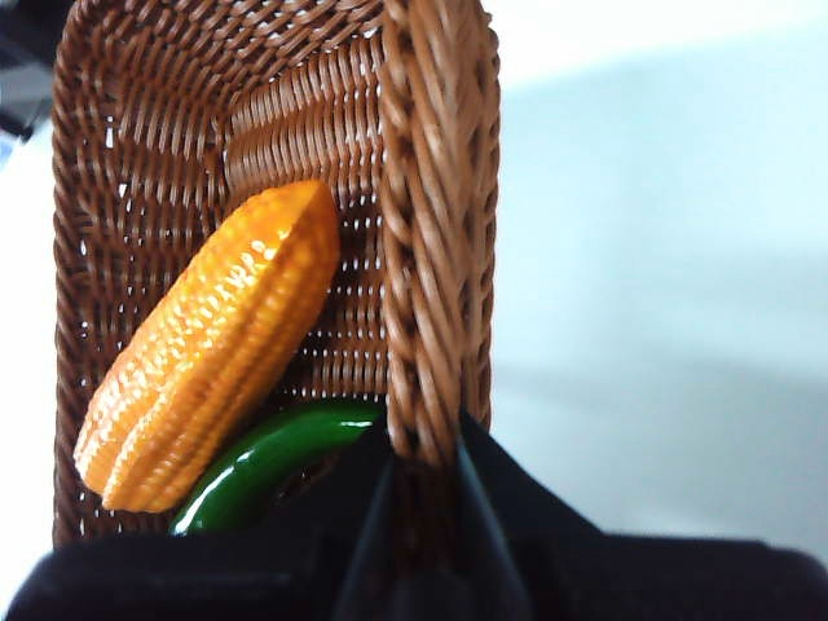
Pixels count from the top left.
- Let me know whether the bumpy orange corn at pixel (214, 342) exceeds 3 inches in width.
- Nope.
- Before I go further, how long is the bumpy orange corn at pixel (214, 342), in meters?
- 0.125 meters.
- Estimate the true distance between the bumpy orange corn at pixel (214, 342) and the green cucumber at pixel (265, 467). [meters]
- 0.042 meters.
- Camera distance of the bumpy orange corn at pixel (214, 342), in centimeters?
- 17.0 centimeters.
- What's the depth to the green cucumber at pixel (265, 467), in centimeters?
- 17.8 centimeters.
